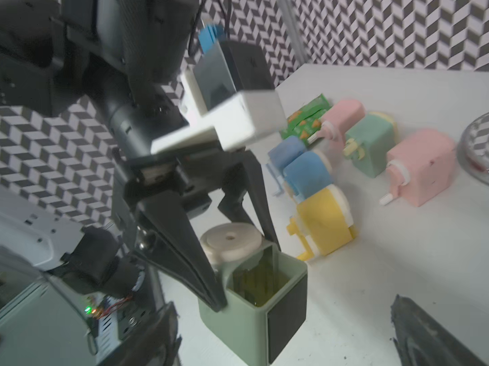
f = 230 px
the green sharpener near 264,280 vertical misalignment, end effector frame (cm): down: 5
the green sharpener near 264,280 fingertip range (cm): 8
